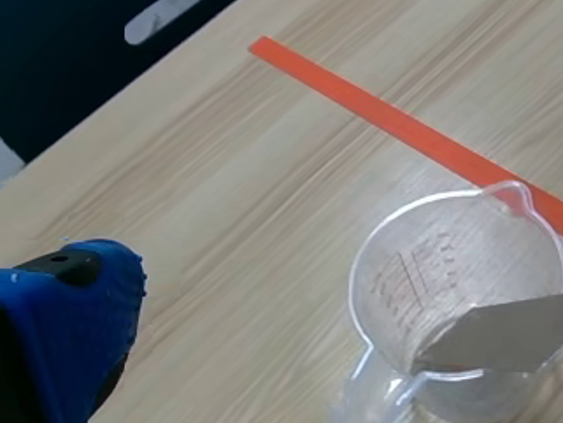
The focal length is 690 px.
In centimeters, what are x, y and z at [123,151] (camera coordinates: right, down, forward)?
(-12.1, -4.5, 55.6)

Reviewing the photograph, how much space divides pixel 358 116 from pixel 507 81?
0.106 meters

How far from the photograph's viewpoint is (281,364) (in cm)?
39.0

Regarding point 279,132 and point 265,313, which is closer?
point 265,313

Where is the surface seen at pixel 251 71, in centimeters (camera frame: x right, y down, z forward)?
(-2.2, -11.0, 56.8)

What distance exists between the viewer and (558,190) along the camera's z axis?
40.0 cm

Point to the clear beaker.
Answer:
[463,288]

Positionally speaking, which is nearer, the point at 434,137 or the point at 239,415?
the point at 239,415

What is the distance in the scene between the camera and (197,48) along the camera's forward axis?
612 mm

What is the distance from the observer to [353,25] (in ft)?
1.848

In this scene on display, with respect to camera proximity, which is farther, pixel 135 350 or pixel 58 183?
pixel 58 183

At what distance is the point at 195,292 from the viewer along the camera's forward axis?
1.458 feet

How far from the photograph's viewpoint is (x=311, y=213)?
0.454 m

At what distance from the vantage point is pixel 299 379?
379 mm

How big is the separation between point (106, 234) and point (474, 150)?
262mm

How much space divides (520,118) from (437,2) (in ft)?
0.484

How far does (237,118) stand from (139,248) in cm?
12.6

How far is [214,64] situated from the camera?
0.590 metres
